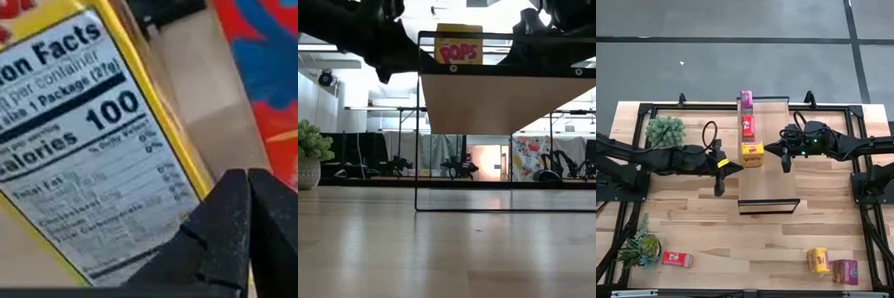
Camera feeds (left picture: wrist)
Estimate the distance between the camera and the yellow box at <10, 79>. Answer: 10.4 cm.
From the camera, how far is the spot at pixel <272, 121>? Answer: 13.7 cm.
How much farther from the viewer is the spot at pixel <165, 50> than the spot at pixel <295, 80>? Answer: 41.2 cm.
Which one is less deep in the scene, the spot at pixel <262, 105> or the spot at pixel <227, 10>? Answer: The spot at pixel <227, 10>.
what is distance of the spot at pixel <279, 88> to the camera Answer: 13.0 cm.
i need the depth for the spot at pixel <297, 3> Answer: 11.4 cm.
How far is the yellow box at <10, 79> located from the spot at pixel <295, 80>? Answer: 7.5 cm.
